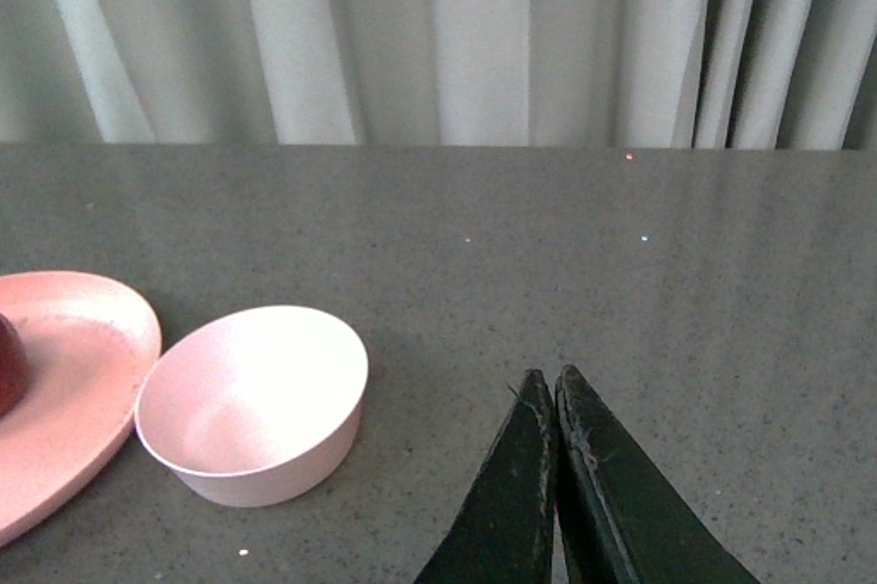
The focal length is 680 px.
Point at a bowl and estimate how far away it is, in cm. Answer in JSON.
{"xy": [249, 406], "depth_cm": 39.7}
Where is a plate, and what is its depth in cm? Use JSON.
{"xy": [91, 332], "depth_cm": 44.9}
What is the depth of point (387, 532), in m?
0.33
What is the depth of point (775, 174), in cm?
65.3
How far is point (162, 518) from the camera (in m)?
0.34
